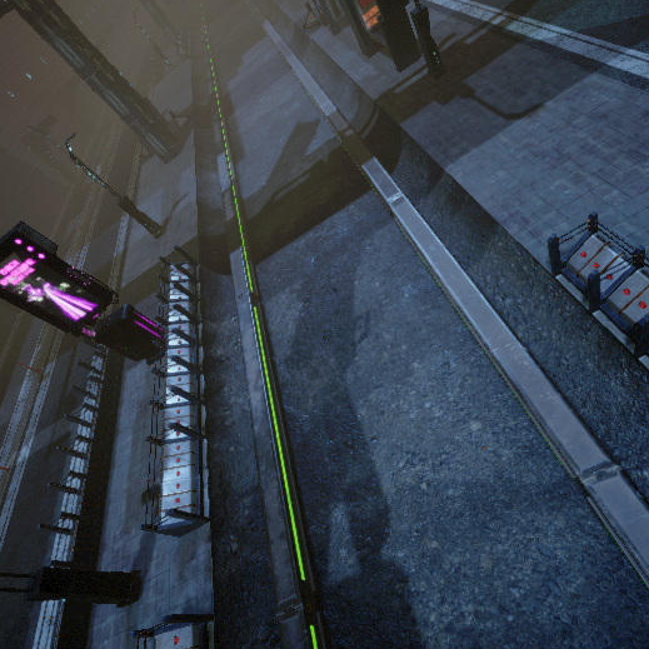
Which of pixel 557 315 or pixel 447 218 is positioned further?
pixel 447 218

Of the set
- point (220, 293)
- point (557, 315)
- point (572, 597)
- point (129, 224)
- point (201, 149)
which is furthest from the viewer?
point (201, 149)

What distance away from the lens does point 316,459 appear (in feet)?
35.6

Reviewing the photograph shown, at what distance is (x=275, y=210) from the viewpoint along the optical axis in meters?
18.7

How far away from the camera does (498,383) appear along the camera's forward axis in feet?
31.0

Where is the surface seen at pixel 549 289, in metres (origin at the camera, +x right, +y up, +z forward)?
(5.23, 0.82, 9.19)

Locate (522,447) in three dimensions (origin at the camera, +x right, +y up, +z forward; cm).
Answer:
(421, -260, 852)

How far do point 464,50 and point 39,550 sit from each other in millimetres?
23460

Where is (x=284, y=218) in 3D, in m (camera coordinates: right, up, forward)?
(-1.80, 4.83, 18.01)

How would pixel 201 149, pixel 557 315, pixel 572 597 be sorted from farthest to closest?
pixel 201 149 > pixel 557 315 > pixel 572 597

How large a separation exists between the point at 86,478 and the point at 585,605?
12909 mm

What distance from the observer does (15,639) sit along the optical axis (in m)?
11.4

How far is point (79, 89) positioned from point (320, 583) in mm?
61339

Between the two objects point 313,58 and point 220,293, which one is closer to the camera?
point 220,293

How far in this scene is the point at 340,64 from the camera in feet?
69.7

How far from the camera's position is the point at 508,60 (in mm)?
13976

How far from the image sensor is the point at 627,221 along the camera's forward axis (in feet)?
28.7

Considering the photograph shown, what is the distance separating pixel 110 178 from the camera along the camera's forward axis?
3210 centimetres

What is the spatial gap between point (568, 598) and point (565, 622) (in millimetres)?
357

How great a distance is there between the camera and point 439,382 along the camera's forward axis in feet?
33.5

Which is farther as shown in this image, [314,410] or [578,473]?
[314,410]

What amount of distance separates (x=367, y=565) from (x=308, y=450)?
3.19 metres

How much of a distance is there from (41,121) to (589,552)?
44388mm
